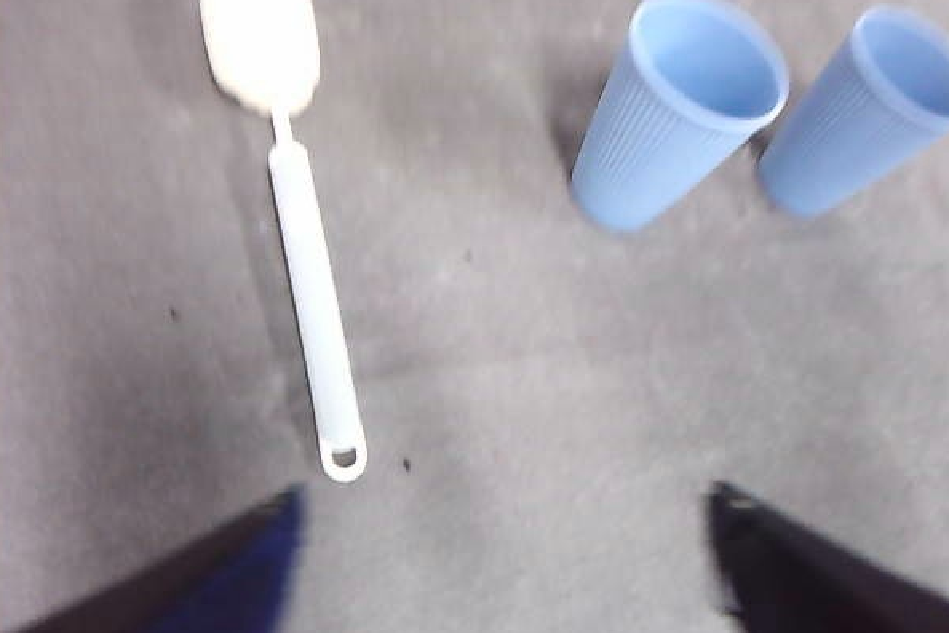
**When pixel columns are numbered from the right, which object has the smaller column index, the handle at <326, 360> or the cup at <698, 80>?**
the cup

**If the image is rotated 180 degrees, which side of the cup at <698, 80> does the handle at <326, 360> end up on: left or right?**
right

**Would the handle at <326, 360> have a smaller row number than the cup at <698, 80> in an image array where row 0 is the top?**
no

